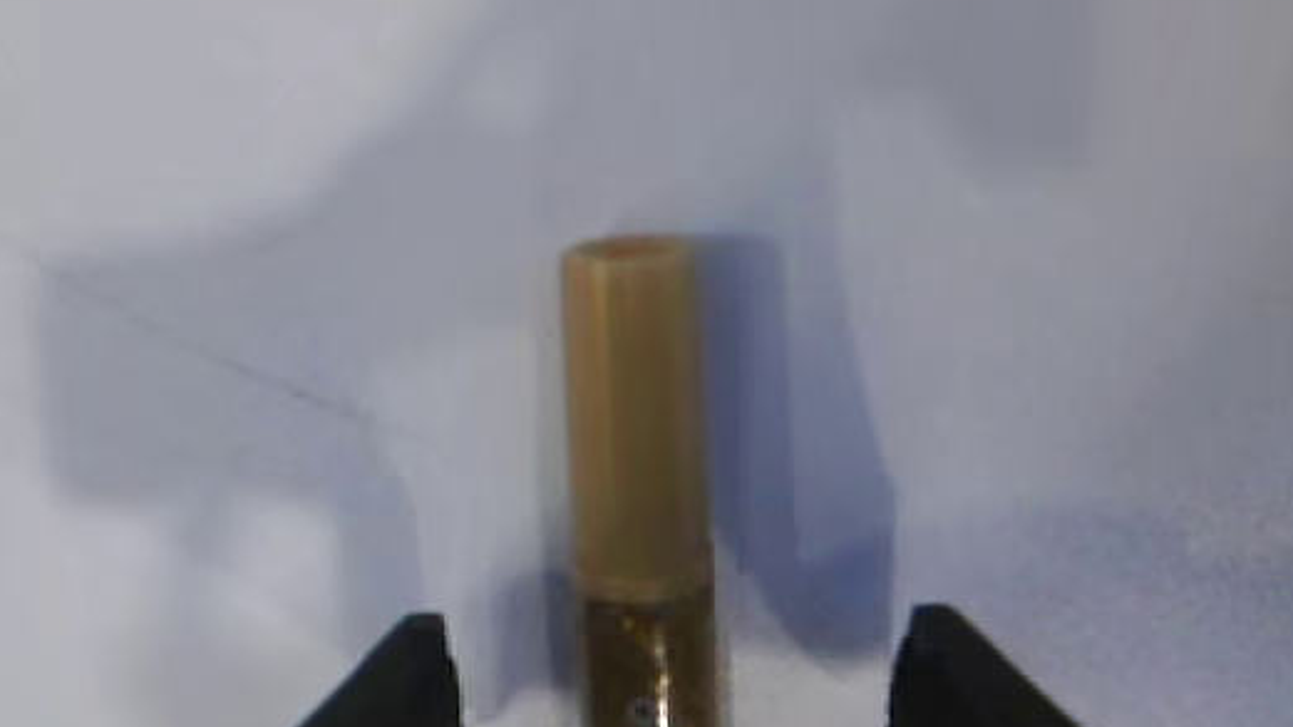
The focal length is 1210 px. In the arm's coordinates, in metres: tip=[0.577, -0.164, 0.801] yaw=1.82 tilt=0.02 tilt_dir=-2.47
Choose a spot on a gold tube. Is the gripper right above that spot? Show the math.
Gold tube: at (653, 688)
Spot straight below the gripper: (668, 645)
Error right in the image ≈ -0.002 m
Error up in the image ≈ -0.001 m
Image right, in the arm's axes = (cos(yaw), sin(yaw)) = (cos(1.82), sin(1.82)) = (-0.247, 0.969)
Image up, in the arm's axes = (-sin(yaw), cos(yaw)) = (-0.969, -0.247)
Move = error right · image right + error up · image up = -0.002 · (-0.247, 0.969) + (-0.001) · (-0.969, -0.247) = (0.001, -0.002) m
Target = tip + move = (0.577, -0.164) + (0.001, -0.002) = (0.578, -0.166) m
Distance to move = √(0.001² + (-0.002)²) = 0.002 m
Lined up (within 0.02 m)? 0.002 < 0.02, so yes
